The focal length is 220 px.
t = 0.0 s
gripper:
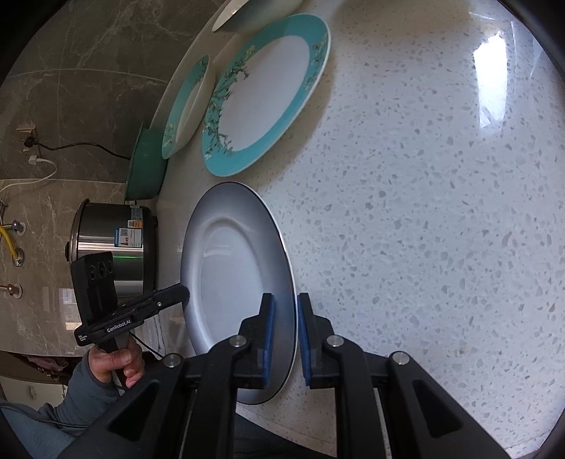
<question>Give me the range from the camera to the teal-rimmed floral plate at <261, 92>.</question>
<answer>17.5 cm</answer>
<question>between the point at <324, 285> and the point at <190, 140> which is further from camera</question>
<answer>the point at <190, 140></answer>
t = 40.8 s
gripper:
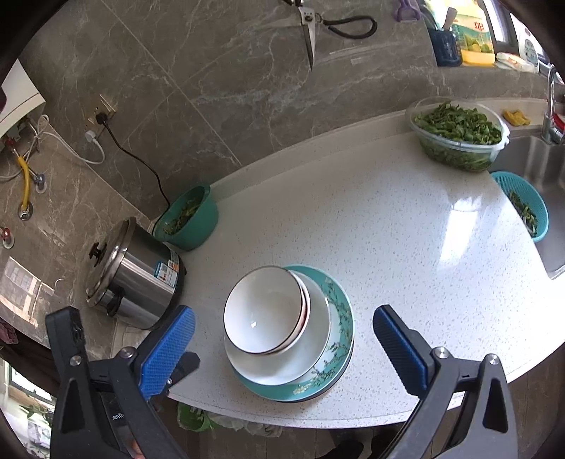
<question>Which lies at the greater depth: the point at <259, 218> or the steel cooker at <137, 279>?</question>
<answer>the point at <259, 218></answer>
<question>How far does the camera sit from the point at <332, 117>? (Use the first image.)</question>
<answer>12.4 cm</answer>
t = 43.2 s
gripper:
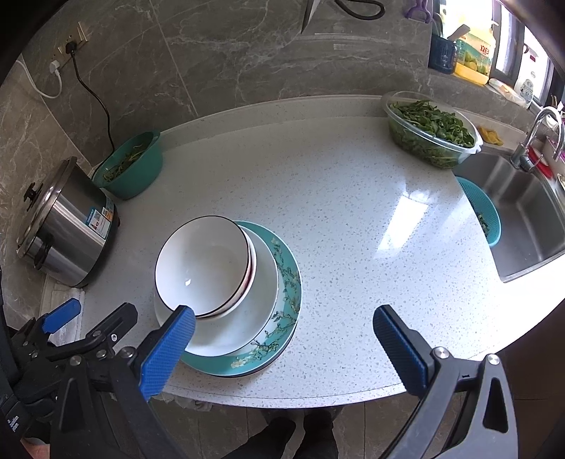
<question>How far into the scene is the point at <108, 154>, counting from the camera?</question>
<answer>51.5 cm</answer>
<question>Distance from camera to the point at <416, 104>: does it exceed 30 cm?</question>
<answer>yes</answer>
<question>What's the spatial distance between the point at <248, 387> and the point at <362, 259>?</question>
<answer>26.7 cm</answer>
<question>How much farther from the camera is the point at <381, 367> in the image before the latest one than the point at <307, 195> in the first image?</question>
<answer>12.0 cm</answer>
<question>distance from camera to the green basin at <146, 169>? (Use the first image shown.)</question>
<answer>39.6 cm</answer>
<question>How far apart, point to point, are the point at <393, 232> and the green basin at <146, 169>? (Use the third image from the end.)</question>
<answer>48.5 cm</answer>
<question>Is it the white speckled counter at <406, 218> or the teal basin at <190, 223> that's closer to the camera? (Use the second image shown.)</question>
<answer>the white speckled counter</answer>
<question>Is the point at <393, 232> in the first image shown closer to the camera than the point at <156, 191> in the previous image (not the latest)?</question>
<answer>yes</answer>
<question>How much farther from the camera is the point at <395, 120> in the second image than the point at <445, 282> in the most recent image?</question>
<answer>16.0 cm</answer>
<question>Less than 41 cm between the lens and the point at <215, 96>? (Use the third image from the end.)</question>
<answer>yes</answer>
